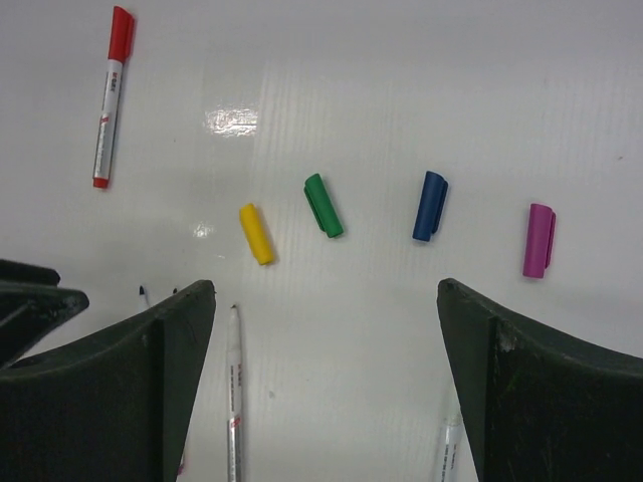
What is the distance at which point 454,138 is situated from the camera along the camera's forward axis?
0.243m

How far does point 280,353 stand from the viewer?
0.877 feet

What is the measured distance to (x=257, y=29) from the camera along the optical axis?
0.280 metres

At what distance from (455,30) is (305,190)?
0.137 m

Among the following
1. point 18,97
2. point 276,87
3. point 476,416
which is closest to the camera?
point 476,416

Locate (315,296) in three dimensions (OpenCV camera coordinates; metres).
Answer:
(-0.008, 0.033, 0.262)

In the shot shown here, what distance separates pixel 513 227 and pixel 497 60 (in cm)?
10.2

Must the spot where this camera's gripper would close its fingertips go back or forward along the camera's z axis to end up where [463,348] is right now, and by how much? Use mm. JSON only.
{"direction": "back", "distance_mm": 28}

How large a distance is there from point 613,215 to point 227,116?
0.253m

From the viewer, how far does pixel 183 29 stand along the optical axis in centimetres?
29.6

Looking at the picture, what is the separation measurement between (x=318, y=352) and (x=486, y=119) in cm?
18.1

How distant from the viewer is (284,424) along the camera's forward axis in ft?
0.869

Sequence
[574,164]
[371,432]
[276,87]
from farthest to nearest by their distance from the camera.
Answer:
[276,87], [371,432], [574,164]

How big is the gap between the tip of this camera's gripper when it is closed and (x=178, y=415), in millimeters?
65

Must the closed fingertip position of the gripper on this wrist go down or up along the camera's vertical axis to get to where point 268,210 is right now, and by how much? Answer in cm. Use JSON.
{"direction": "up", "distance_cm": 4.1}

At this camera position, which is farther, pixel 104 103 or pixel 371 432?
pixel 104 103

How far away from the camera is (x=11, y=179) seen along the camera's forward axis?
33.7 centimetres

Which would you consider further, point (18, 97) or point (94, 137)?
point (18, 97)

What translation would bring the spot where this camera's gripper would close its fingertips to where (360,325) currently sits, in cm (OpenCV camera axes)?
(2.2, 3.5, 10.5)

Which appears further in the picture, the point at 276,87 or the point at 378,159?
the point at 276,87

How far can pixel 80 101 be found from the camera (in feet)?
1.049

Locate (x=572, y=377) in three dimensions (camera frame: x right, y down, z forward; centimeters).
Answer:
(4.2, 2.2, 6.7)

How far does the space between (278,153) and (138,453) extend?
0.215m

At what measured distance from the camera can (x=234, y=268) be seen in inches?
10.96

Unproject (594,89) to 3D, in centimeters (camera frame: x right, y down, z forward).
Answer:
(15.2, -9.0, 22.3)

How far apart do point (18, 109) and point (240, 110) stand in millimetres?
214

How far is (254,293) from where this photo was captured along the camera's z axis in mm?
274
